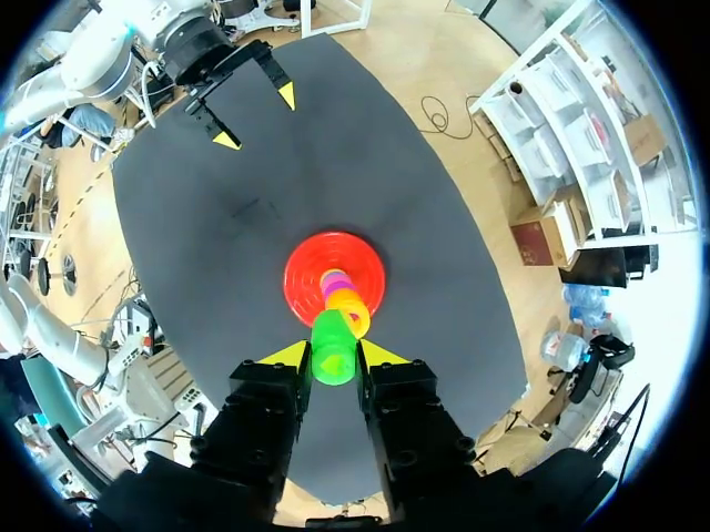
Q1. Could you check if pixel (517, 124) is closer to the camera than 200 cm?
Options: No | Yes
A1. Yes

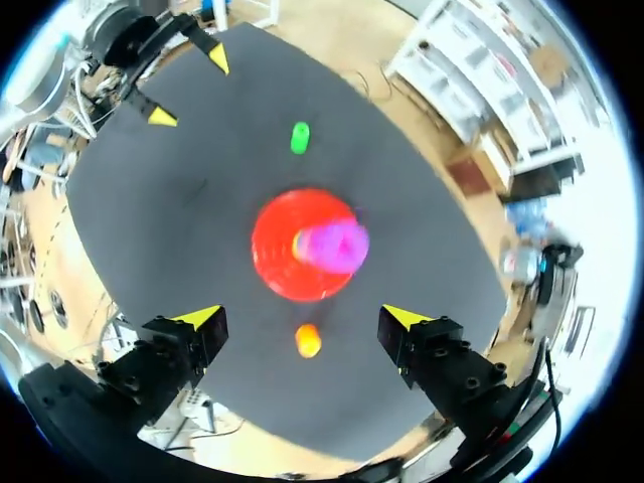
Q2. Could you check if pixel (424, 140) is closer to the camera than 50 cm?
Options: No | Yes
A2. No

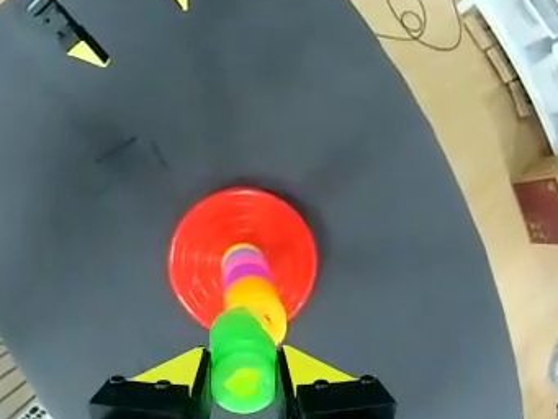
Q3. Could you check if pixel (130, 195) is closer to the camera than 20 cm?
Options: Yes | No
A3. No

